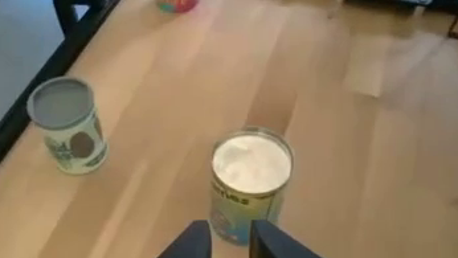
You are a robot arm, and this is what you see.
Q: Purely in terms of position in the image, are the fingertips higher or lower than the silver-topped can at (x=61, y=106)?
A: The fingertips are lower in the image.
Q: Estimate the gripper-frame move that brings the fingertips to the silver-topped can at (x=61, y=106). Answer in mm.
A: The gripper should go 135 millimeters to the left, 33 millimeters down and 318 millimeters forward.
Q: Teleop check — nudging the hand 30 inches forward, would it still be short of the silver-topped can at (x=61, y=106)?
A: No.
